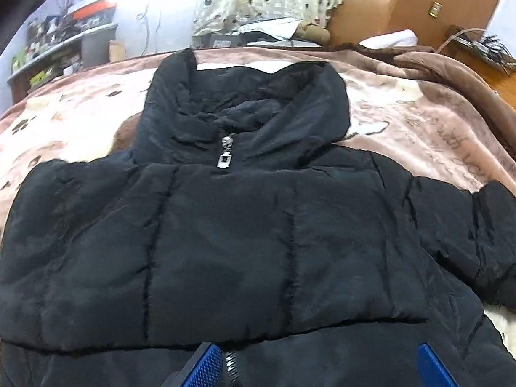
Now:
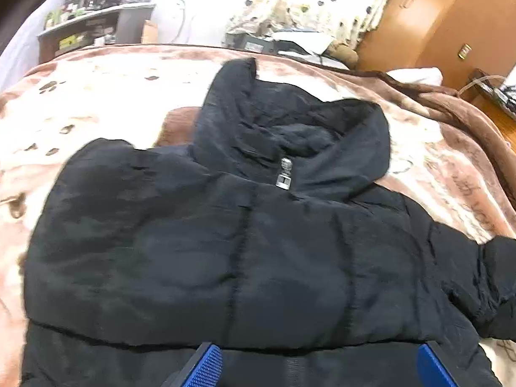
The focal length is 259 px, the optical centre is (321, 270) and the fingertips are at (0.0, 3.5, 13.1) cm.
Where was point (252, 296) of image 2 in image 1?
[164, 287]
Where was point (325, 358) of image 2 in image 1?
[271, 350]
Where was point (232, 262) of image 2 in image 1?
[148, 252]
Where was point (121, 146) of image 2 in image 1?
[54, 164]
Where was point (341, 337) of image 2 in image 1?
[281, 324]
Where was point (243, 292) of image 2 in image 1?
[155, 283]
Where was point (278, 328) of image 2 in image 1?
[200, 319]
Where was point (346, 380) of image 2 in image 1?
[298, 375]
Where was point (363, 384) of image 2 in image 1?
[320, 379]
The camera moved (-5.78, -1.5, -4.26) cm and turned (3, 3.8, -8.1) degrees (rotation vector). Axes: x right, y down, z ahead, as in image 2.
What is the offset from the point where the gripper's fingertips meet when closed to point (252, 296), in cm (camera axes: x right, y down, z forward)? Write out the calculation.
In image 1: (164, 287)
Lens distortion: too large to triangulate
Estimated depth ≈ 17.3 cm
Right of the camera = (x - centre x) * depth / focal length = (252 - 321) * 17.3 / 259 = -4.6 cm
Down from the camera = (y - centre y) * depth / focal length = (296 - 270) * 17.3 / 259 = 1.7 cm
From the fingertips = (right, down, depth) - fingertips = (-4.6, 1.7, 17.3) - (0.0, 3.5, 13.1) = (-4.6, -1.8, 4.2) cm
Would the fingertips close on that exact spot? no
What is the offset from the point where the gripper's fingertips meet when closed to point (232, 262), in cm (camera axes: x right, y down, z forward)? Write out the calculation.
In image 1: (148, 252)
Lens distortion: too large to triangulate
Estimated depth ≈ 17.4 cm
Right of the camera ≈ -6.2 cm
Down from the camera ≈ -0.5 cm
From the fingertips = (right, down, depth) - fingertips = (-6.2, -0.5, 17.4) - (0.0, 3.5, 13.1) = (-6.2, -4.0, 4.3) cm
Would the fingertips close on that exact spot? no
